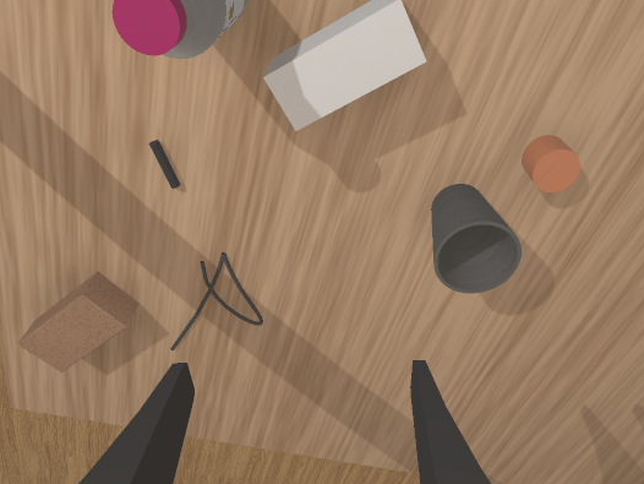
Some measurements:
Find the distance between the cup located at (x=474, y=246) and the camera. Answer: Approximately 42.3 cm.
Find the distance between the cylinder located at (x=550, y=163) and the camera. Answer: Approximately 38.3 cm.
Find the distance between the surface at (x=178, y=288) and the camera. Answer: Approximately 50.0 cm.
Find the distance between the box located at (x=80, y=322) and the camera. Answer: Approximately 47.8 cm.
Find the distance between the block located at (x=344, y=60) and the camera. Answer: Approximately 32.7 cm.
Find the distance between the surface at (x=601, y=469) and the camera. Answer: Approximately 64.7 cm.
